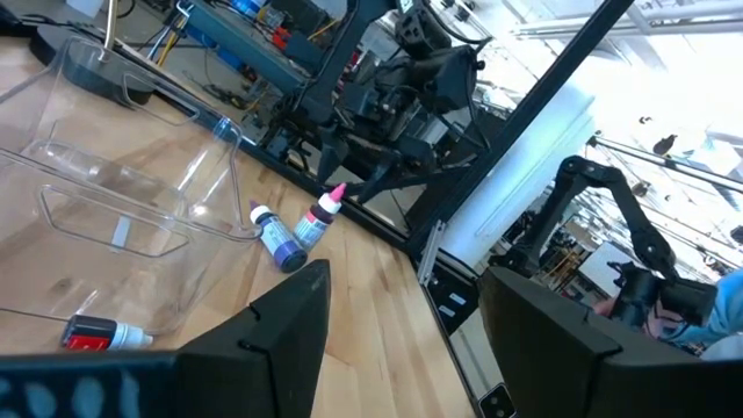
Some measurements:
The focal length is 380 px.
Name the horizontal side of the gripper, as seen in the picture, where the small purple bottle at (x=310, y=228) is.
Left
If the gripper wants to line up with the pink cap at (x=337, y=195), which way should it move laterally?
Left
